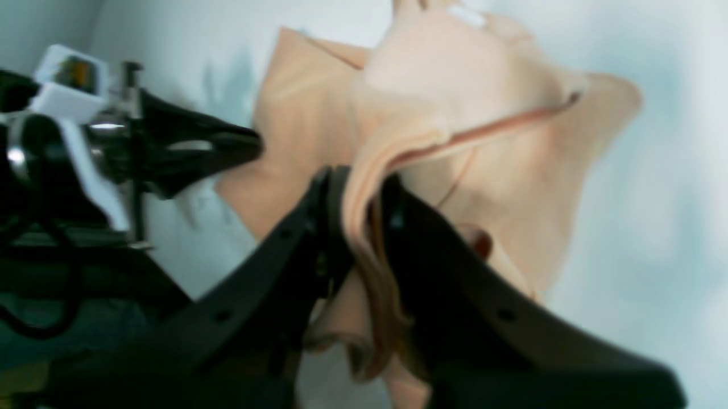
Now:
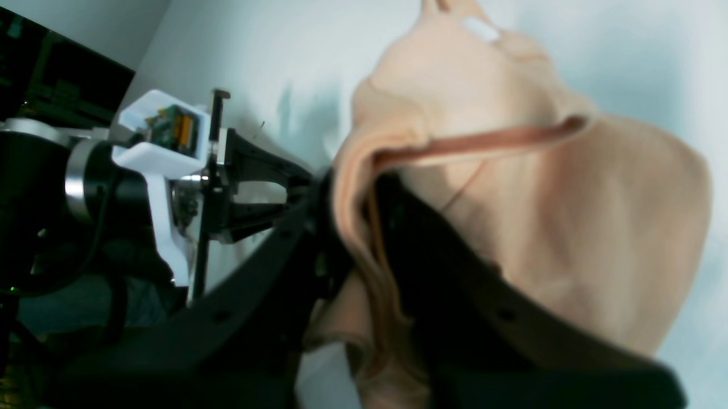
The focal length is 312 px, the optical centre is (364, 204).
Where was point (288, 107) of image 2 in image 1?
[208, 81]
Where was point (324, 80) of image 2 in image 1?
[235, 50]
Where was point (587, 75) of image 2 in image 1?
out of view
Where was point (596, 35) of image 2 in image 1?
out of view
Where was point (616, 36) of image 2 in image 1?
out of view
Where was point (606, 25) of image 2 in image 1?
out of view
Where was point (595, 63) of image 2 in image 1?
out of view
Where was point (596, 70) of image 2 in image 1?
out of view
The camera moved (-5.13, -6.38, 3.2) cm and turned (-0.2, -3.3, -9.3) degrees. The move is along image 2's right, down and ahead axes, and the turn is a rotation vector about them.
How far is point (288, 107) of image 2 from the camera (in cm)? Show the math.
Match in image 1: (208, 81)
Lens distortion: small
Without the rotation = (208, 81) rotated by (0.2, 3.3, 9.3) degrees = (251, 61)
Shift in y = 61 - 107 = -46 px
Pixels from centre = 61 - 204 = -143 px
Depth = (focal length * move down - pixels from centre * move ahead) / shift = (312 * (-6.38) - (-143) * 3.2) / (-46) = (-1990.56 - (-457.6)) / (-46) = -1532.96 / (-46) = 33.3 cm
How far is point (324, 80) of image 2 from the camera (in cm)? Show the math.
Match in image 1: (235, 50)
Lens distortion: small
Without the rotation = (235, 50) rotated by (0.2, 3.3, 9.3) degrees = (281, 35)
Shift in y = 35 - 80 = -45 px
Pixels from centre = 35 - 204 = -169 px
Depth = (focal length * move down - pixels from centre * move ahead) / shift = (312 * (-6.38) - (-169) * 3.2) / (-45) = (-1990.56 - (-540.8)) / (-45) = -1449.76 / (-45) = 32.2 cm
